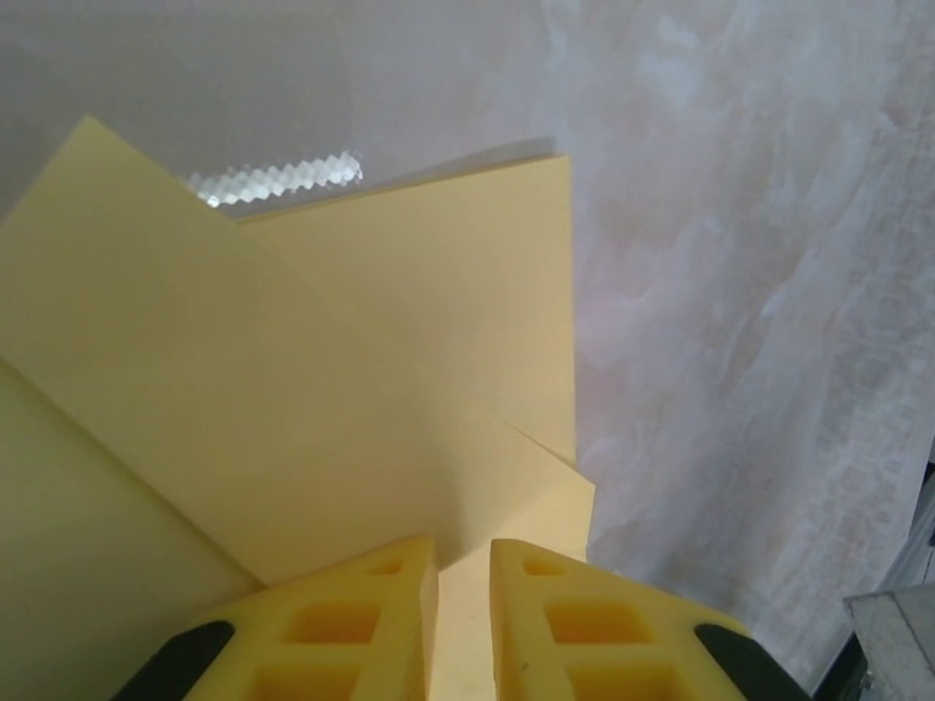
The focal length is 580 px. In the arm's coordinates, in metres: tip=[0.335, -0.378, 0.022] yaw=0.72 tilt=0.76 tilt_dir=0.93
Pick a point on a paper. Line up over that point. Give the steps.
Paper: at (336, 365)
Spot straight below the gripper: (450, 556)
Error right in the picture ≈ -0.017 m
Error up in the picture ≈ 0.038 m
Picture right, in the arm's axes = (cos(yaw), sin(yaw)) = (cos(0.72), sin(0.72)) = (0.752, 0.659)
Picture up, in the arm's axes = (-sin(yaw), cos(yaw)) = (-0.659, 0.752)
Move = error right × picture right + error up × picture up = -0.017 × (0.752, 0.659) + 0.038 × (-0.659, 0.752) = (-0.038, 0.017) m
New position = tip + move = (0.335, -0.378) + (-0.038, 0.017) = (0.297, -0.361) m
Distance to move = √((-0.038)² + 0.017²) = 0.042 m
Lined up before the move (within 0.02 m)? 0.042 ≥ 0.02, so no
